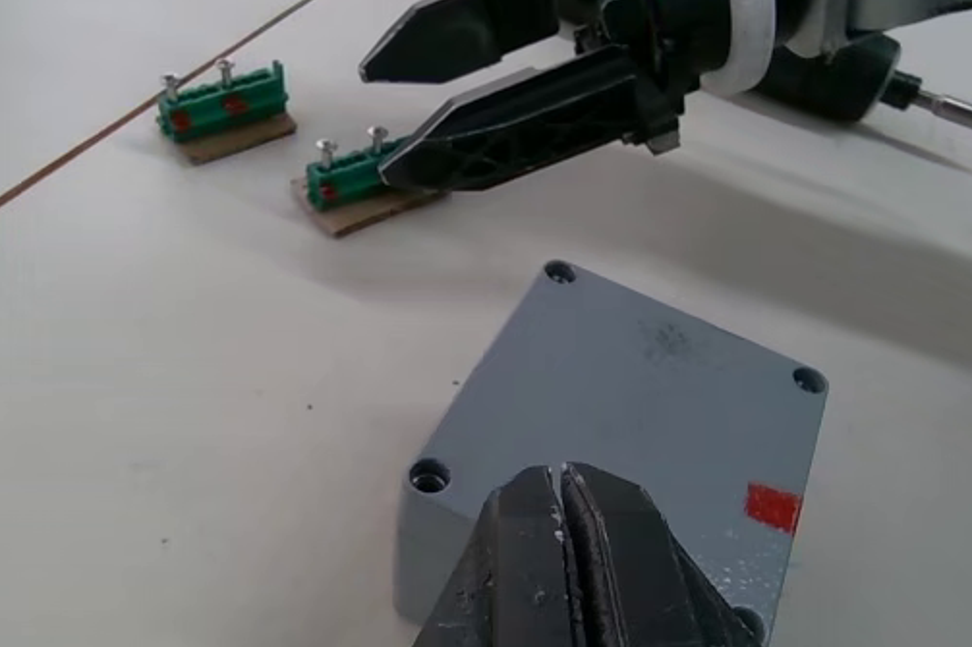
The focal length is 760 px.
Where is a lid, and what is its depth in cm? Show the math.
Pixel: (640, 402)
Edge pixels: (435, 429), (798, 517)
Size in the image = √((798 − 435)² + (517 − 429)²) = 374 px
True size ≈ 7.4 cm
Depth = focal length × true size / size in the image = 760 × 7.4 / 374 = 15.0 cm
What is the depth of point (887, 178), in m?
0.341
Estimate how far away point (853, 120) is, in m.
0.348
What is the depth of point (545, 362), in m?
0.159
